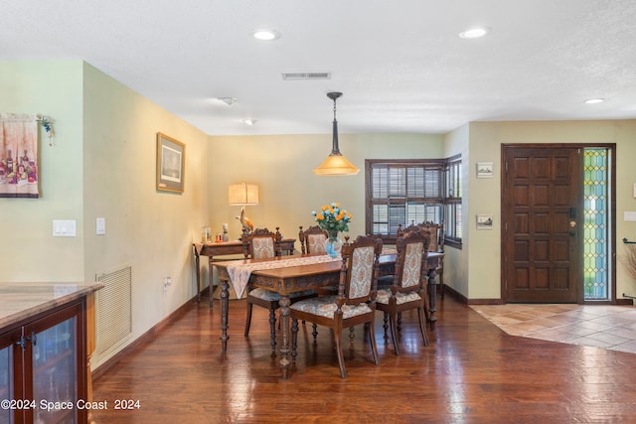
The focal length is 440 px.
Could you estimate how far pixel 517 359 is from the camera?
12.0 feet

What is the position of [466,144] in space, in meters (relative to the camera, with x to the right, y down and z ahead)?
(1.92, -0.88, 5.70)

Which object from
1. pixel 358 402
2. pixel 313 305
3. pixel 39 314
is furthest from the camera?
pixel 313 305

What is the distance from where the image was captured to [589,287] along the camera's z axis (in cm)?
571

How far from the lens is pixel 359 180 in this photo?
6.70 meters

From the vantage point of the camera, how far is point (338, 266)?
148 inches

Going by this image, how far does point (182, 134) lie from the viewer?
17.8 feet

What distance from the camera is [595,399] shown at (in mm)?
2922

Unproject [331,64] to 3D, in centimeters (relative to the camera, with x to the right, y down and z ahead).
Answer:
(10, -112, 333)

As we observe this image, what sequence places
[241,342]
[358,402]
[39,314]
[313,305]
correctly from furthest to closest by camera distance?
[241,342] → [313,305] → [358,402] → [39,314]

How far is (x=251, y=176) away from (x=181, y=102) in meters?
2.28

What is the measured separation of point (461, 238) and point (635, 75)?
2.80 m

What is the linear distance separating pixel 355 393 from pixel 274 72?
2.50 m

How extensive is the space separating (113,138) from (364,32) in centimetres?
224

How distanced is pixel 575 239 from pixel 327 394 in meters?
4.19

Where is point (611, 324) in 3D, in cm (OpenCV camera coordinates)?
(313, 120, 469)

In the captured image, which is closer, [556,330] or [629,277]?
[556,330]

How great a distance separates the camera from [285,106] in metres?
4.77

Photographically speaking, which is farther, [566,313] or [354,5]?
[566,313]

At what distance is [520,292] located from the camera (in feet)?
18.5

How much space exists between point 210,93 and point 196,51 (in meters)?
1.18

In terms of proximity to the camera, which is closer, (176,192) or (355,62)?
(355,62)

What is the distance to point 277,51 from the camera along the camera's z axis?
10.00 feet
